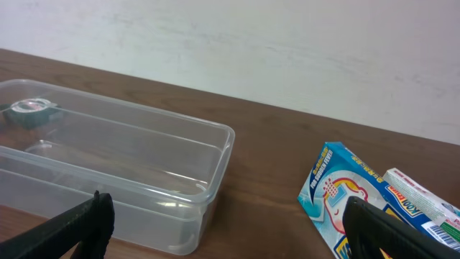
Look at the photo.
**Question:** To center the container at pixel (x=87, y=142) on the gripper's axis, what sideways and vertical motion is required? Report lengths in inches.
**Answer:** 8.0 in left, 3.4 in down

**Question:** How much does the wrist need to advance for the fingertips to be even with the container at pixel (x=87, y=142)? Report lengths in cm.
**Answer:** 22.2 cm

